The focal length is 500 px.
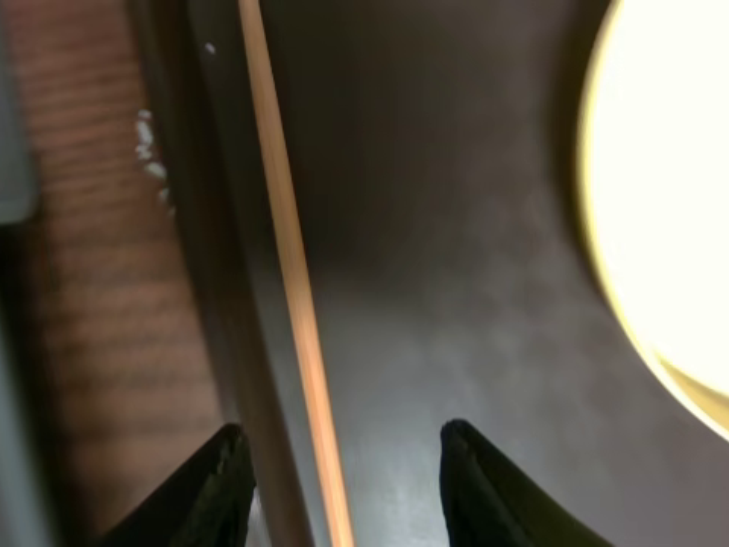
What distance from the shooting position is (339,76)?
142mm

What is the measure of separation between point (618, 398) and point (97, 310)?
0.161 m

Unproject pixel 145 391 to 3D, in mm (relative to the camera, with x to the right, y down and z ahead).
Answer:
(-67, 36, 146)

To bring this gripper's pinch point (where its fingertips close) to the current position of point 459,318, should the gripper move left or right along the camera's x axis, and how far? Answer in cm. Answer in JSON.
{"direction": "right", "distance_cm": 3.5}

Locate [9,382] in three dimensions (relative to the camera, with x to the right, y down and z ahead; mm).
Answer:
(-105, 32, 138)

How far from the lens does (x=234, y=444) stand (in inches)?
3.21

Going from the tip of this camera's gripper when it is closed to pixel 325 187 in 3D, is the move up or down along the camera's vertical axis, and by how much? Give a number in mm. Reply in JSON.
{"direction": "up", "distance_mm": 59}

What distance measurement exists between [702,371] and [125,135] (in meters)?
0.187

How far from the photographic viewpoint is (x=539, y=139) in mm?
147

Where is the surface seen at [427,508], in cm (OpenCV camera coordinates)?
(1.9, 7.3, 15.3)

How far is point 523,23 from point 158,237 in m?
0.123

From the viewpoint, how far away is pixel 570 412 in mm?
154

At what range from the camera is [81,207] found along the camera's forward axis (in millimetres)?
141

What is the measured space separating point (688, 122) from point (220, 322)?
15.1 cm

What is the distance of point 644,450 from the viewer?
0.514 feet

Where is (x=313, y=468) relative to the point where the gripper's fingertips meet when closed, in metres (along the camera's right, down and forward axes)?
(-0.009, 0.025, 0.054)

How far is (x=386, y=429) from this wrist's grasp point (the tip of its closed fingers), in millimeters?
58

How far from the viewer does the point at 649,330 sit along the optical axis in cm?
15.2

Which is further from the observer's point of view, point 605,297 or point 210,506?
point 605,297

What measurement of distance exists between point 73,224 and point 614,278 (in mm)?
160

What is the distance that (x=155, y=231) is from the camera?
14.3 cm

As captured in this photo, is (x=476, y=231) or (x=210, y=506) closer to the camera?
(x=210, y=506)

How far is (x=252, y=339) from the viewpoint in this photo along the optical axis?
0.146 m

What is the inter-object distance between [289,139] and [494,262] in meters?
0.070
